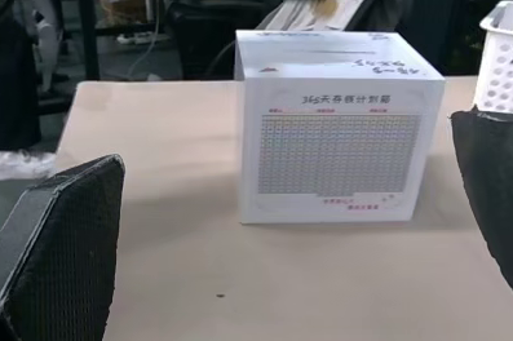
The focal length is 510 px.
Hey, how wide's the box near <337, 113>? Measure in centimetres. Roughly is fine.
About 16 centimetres.
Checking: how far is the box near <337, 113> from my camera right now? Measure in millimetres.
About 413 millimetres.
